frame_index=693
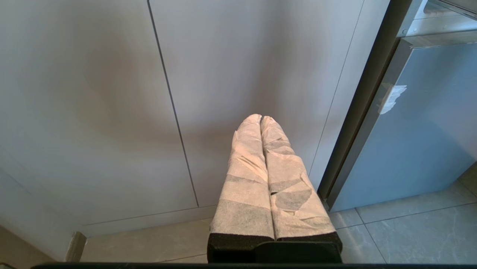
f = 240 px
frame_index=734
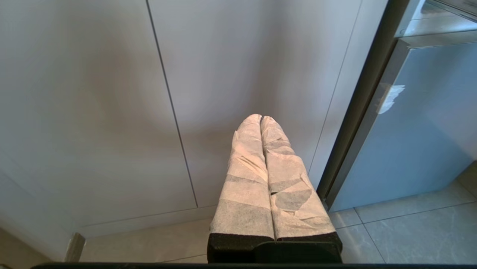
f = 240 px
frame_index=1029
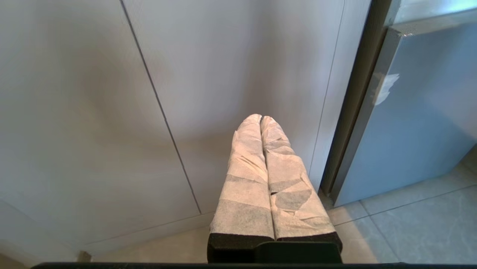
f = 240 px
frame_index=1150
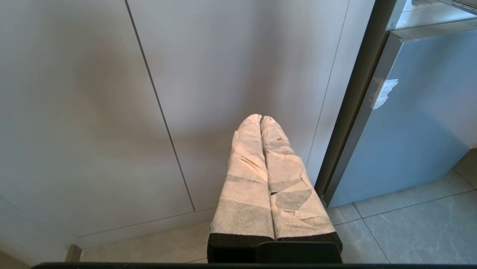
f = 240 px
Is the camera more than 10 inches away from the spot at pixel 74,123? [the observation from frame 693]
Yes
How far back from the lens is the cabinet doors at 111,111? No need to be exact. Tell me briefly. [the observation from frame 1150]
Its depth is about 22 inches.
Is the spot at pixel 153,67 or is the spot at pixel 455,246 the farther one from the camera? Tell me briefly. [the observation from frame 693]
That's the spot at pixel 455,246.
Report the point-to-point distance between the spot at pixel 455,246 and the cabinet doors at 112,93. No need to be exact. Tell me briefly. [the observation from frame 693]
About 55 inches apart.
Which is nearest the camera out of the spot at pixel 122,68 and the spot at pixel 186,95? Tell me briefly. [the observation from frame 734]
The spot at pixel 122,68, I think.
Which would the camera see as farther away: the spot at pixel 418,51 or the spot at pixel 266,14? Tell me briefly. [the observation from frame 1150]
The spot at pixel 418,51 lies farther out.
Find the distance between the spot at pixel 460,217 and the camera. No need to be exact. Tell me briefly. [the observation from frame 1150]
The camera is 42 inches from the spot at pixel 460,217.
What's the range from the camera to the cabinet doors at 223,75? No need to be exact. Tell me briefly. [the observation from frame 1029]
The cabinet doors at 223,75 sits about 22 inches away.
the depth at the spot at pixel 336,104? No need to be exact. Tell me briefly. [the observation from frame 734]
The camera is 29 inches from the spot at pixel 336,104.
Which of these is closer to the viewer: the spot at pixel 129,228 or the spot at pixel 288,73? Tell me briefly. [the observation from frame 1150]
Should be the spot at pixel 288,73.
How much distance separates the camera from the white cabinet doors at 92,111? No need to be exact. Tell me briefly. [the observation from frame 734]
I'd estimate 22 inches.
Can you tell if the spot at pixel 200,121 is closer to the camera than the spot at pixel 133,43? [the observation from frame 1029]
No
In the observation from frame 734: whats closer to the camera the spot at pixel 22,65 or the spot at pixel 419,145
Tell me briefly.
It's the spot at pixel 22,65.
